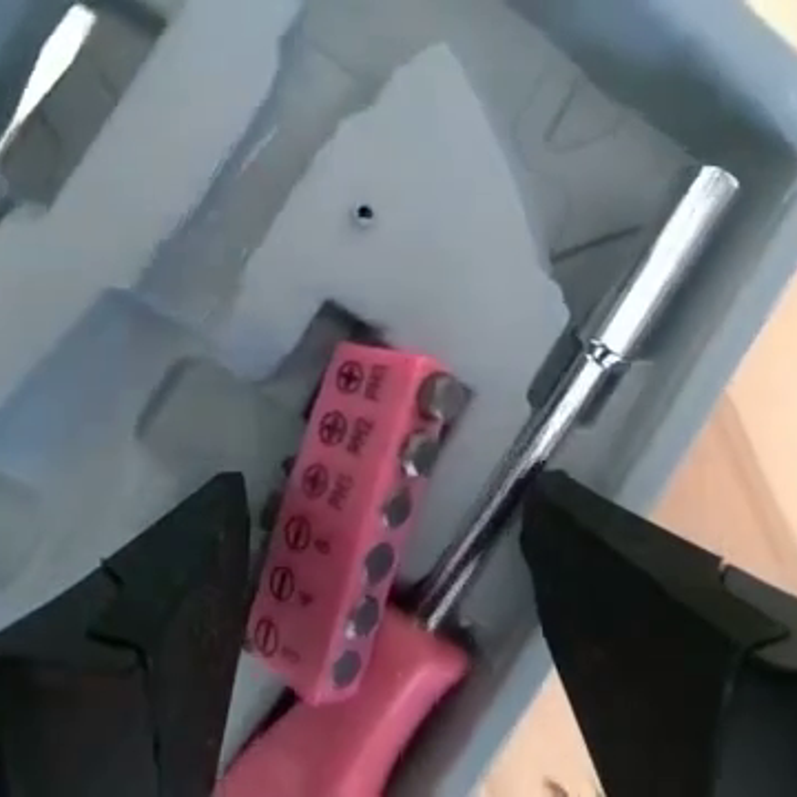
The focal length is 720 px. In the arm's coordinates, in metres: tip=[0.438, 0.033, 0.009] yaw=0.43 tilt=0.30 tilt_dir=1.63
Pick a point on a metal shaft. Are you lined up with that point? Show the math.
Metal shaft: at (612, 330)
Going straight down, the gripper lands at: (398, 522)
Gap right in the picture ≈ 0.033 m
Gap up in the picture ≈ 0.030 m
Picture right, in the arm's axes = (cos(yaw), sin(yaw)) = (cos(0.43), sin(0.43)) = (0.909, 0.417)
Picture up, in the arm's axes = (-sin(yaw), cos(yaw)) = (-0.417, 0.909)
Move = gap right × picture right + gap up × picture up = 0.033 × (0.909, 0.417) + 0.030 × (-0.417, 0.909) = (0.017, 0.041) m
Goal = tip + move = (0.438, 0.033) + (0.017, 0.041) = (0.455, 0.074) m
Distance to move = √(0.017² + 0.041²) = 0.044 m
Lined up (within 0.02 m)? 0.044 ≥ 0.02, so no
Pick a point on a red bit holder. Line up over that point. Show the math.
Red bit holder: at (390, 397)
Going straight down, the gripper lands at: (398, 522)
Gap right in the picture ≈ -0.003 m
Gap up in the picture ≈ 0.020 m
Picture right, in the arm's axes = (cos(yaw), sin(yaw)) = (cos(0.43), sin(0.43)) = (0.909, 0.417)
Picture up, in the arm's axes = (-sin(yaw), cos(yaw)) = (-0.417, 0.909)
Move = gap right × picture right + gap up × picture up = -0.003 × (0.909, 0.417) + 0.020 × (-0.417, 0.909) = (-0.011, 0.017) m
Goal = tip + move = (0.438, 0.033) + (-0.011, 0.017) = (0.427, 0.050) m
Distance to move = √((-0.011)² + 0.017²) = 0.02025 m
Already lined up (within 0.02 m)? 0.02025 ≥ 0.02, so no
